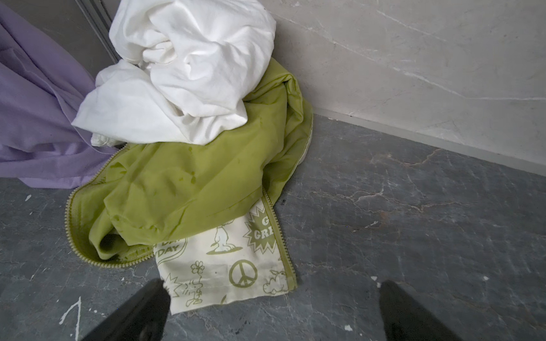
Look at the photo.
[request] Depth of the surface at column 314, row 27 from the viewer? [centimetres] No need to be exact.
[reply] about 30 centimetres
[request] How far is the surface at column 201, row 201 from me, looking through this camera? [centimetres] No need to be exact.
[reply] about 23 centimetres
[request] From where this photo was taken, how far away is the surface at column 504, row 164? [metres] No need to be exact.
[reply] about 0.29 metres
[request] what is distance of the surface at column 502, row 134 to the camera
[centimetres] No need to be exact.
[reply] about 29 centimetres
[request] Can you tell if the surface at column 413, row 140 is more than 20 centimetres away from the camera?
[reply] yes
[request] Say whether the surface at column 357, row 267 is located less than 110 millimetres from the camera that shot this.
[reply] no
